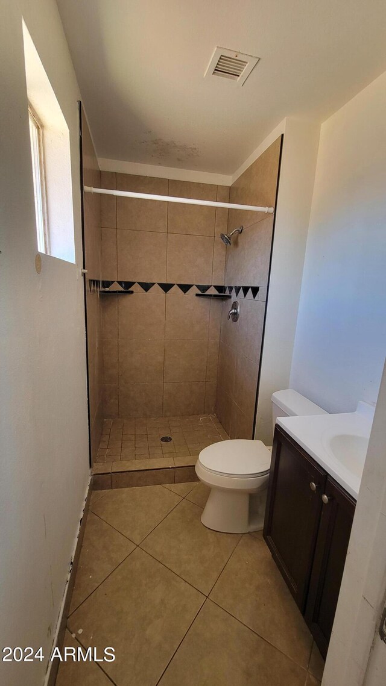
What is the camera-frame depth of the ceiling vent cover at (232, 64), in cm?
124.5
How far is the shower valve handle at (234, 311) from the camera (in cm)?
232.4
